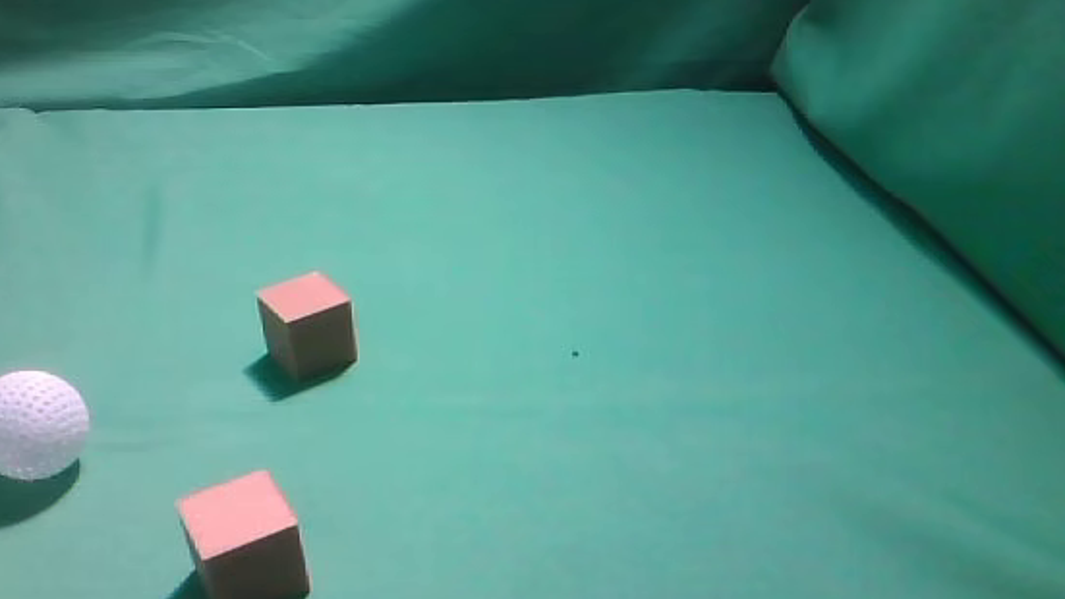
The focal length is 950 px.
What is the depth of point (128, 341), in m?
0.45
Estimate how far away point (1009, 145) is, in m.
0.45
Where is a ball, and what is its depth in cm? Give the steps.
Position in the image: (29, 414)
Endpoints: (30, 371), (30, 480)
Apparent size = 480 - 371 = 109 px
Real size: about 3.9 cm
Depth = focal length * real size / apparent size = 950 * 3.9 / 109 = 34.0 cm
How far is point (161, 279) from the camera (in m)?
0.49
